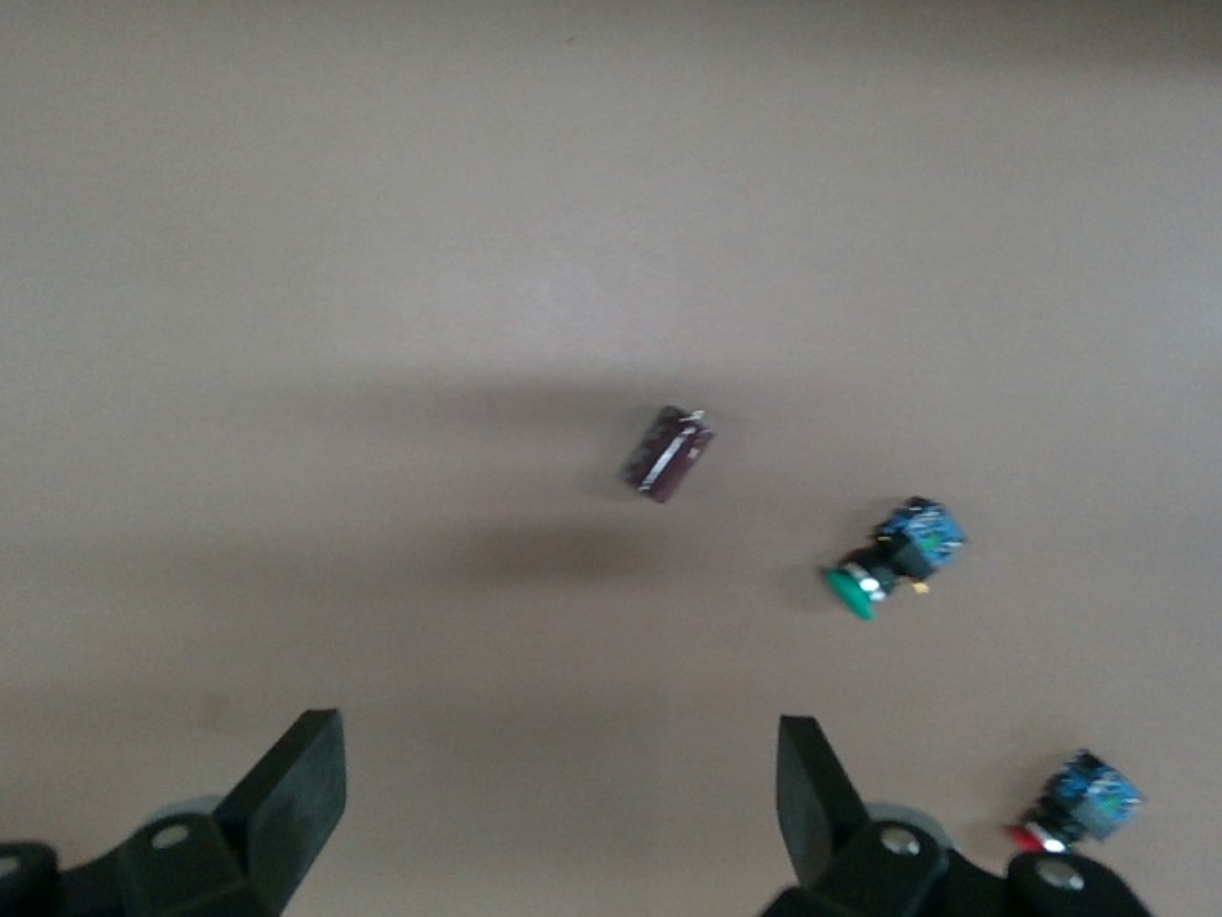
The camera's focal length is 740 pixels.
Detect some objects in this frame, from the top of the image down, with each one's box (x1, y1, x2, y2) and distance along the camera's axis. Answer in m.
1. small dark red block: [621, 405, 714, 502], 0.420 m
2. black motor with green cap: [825, 497, 966, 621], 0.435 m

